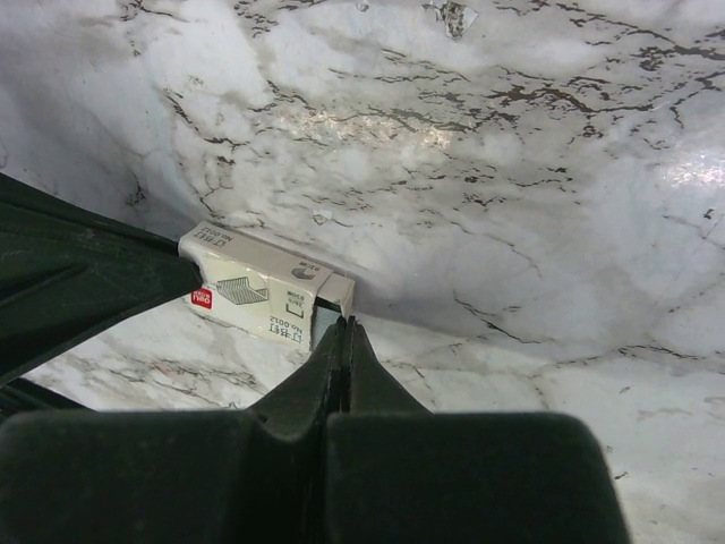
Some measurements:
Prompt: How long is the small printed cardboard box in actual size? In cm, please. Reply in plain English.
Response: I'd put the small printed cardboard box at 5.4cm.

Prompt: The small printed cardboard box — depth? In cm, please. Reply in plain English.
Response: About 15.2cm from the camera.

